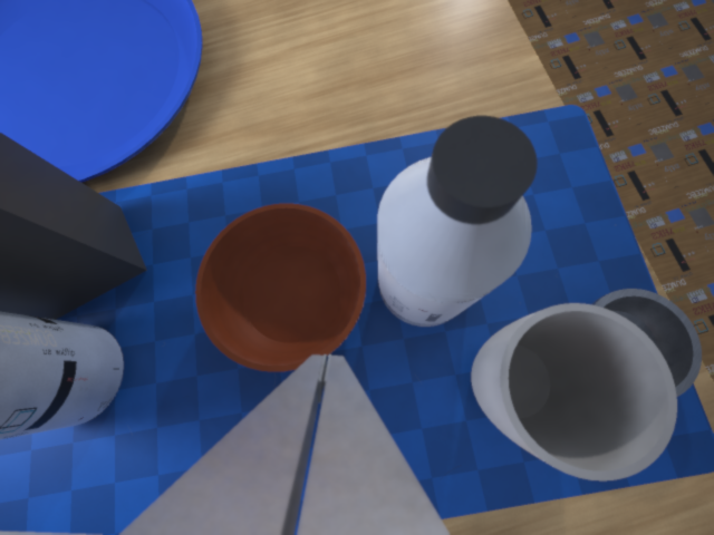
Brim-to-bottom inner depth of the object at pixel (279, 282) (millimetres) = 32
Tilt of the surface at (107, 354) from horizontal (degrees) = 90
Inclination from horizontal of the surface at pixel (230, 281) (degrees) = 52
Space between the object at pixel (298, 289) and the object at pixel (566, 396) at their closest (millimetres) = 70
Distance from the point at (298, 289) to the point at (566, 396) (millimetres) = 177
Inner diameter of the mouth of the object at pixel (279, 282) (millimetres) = 98
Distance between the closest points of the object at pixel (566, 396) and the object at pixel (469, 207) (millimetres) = 18
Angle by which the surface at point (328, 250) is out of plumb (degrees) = 45
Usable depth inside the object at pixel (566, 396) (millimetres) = 87
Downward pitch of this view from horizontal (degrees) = 74
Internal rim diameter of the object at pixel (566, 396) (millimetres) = 62
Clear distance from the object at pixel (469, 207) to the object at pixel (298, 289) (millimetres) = 8
